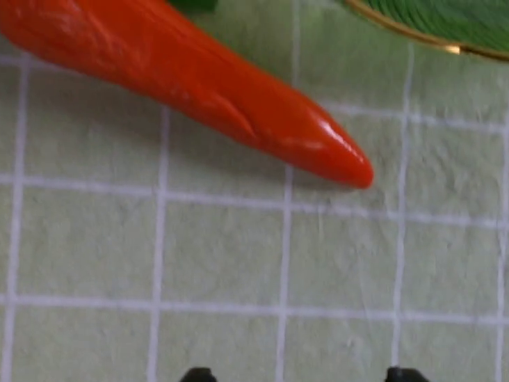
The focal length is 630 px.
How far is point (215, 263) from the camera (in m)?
0.232
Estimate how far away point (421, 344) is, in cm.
25.5
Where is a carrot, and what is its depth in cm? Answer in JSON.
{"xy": [124, 40], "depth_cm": 19.5}
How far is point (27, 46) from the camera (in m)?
0.198
